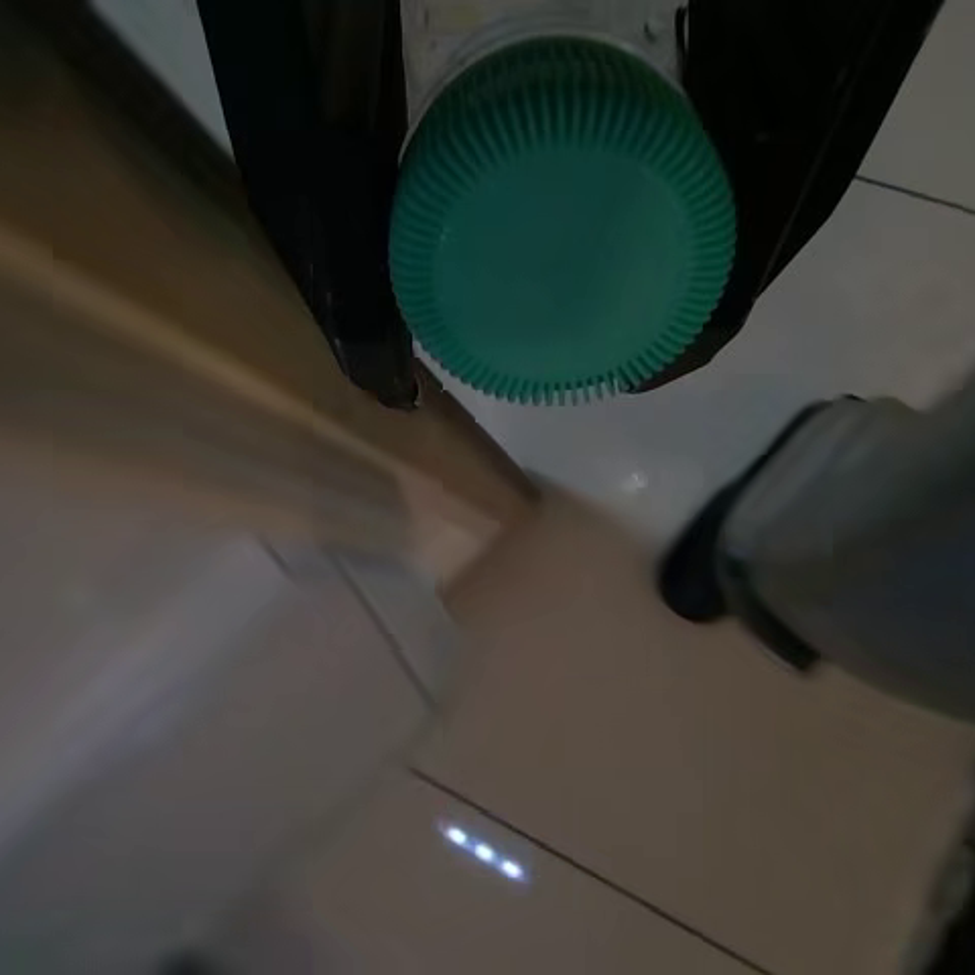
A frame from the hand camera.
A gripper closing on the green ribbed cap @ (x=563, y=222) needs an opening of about 31mm.
